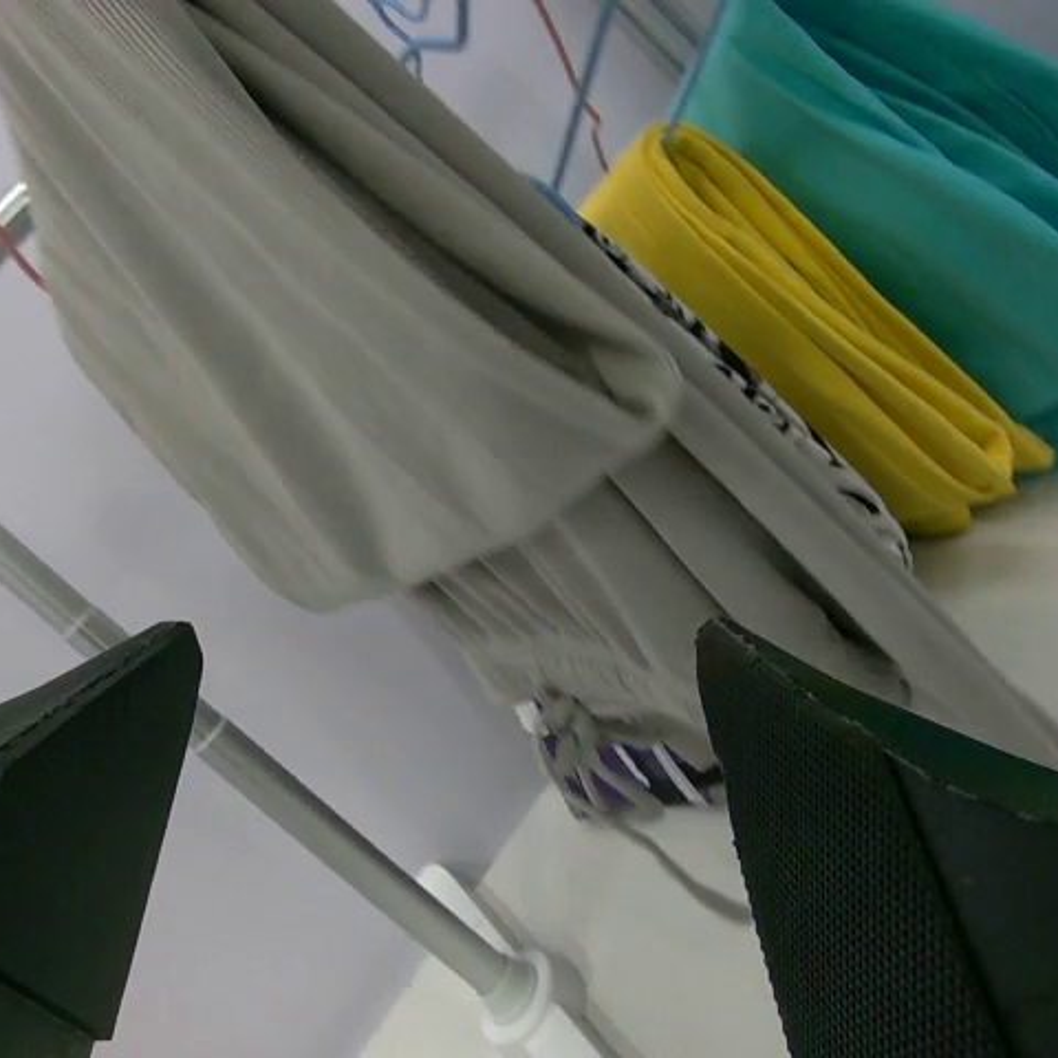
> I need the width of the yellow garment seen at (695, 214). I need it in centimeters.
I'd say 6 cm.
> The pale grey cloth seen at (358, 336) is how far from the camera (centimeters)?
Approximately 19 cm.
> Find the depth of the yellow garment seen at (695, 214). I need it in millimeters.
Roughly 377 mm from the viewpoint.
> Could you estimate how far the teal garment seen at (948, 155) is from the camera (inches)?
The depth is 14 in.
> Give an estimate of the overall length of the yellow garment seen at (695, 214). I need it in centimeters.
24 cm, roughly.
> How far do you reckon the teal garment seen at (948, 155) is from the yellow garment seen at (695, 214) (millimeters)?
Straight line: 105 mm.
